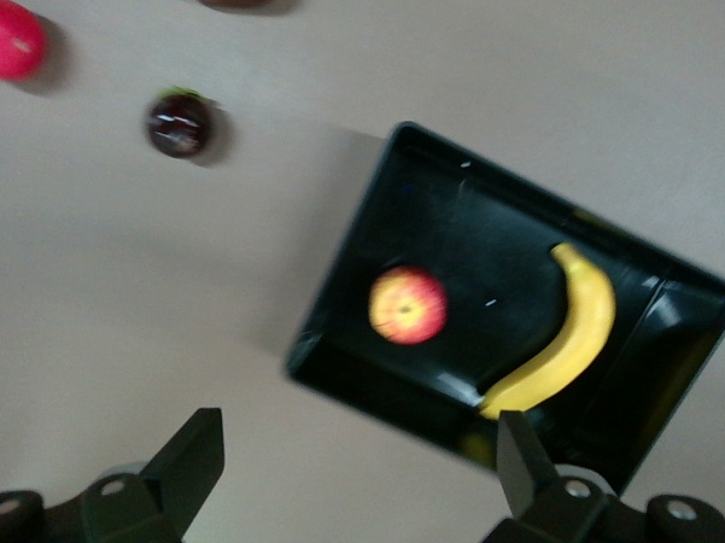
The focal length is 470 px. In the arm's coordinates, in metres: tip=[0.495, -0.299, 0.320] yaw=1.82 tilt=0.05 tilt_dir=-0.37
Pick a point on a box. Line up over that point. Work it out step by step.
Box: pixel (495, 222)
Going straight down, the gripper lands at: (387, 289)
Gap right in the picture ≈ 0.108 m
Gap up in the picture ≈ 0.055 m
Picture right, in the arm's axes = (cos(yaw), sin(yaw)) = (cos(1.82), sin(1.82)) = (-0.247, 0.969)
Picture up, in the arm's axes = (-sin(yaw), cos(yaw)) = (-0.969, -0.247)
Move = gap right × picture right + gap up × picture up = 0.108 × (-0.247, 0.969) + 0.055 × (-0.969, -0.247) = (-0.080, 0.091) m
Goal = tip + move = (0.495, -0.299) + (-0.080, 0.091) = (0.415, -0.208) m
Distance to move = √((-0.080)² + 0.091²) = 0.121 m
Lined up before moving (within 0.02 m)? 0.121 ≥ 0.02, so no
